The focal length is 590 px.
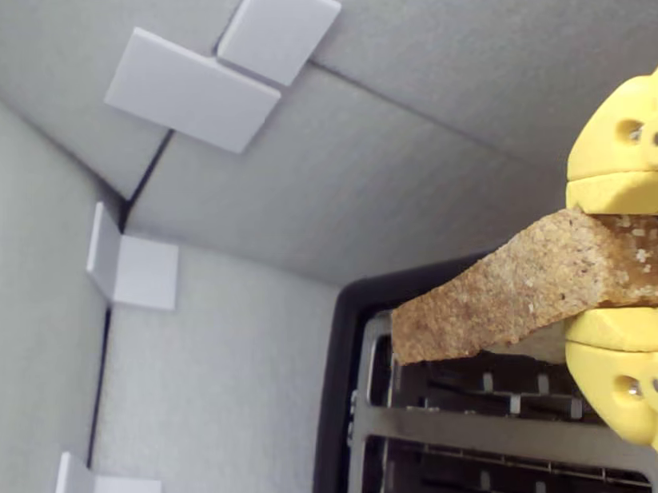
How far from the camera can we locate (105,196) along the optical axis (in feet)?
1.64

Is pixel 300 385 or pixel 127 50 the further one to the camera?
pixel 300 385

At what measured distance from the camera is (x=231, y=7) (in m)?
0.38

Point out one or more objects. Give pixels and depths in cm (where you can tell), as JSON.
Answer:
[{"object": "bread", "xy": [536, 289]}, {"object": "toaster", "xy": [340, 416], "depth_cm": 43.2}]

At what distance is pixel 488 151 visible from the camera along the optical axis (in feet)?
1.55

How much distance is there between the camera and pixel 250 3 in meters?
0.37

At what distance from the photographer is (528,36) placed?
0.40 meters

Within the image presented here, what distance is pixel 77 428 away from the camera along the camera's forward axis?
39.5 cm

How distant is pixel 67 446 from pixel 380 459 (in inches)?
8.49

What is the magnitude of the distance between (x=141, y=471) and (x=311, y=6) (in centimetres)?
35.1

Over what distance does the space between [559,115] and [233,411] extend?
33.8 cm

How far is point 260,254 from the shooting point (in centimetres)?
56.1

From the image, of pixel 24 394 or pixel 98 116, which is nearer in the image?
pixel 24 394

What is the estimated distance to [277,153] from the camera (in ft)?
1.54

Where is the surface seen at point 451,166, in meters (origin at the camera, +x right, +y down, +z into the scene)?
(0.095, -0.062, 0.484)

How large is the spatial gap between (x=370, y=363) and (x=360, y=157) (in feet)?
0.53

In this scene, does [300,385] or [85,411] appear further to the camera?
[300,385]

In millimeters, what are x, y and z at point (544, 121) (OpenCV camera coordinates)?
(152, -89, 453)
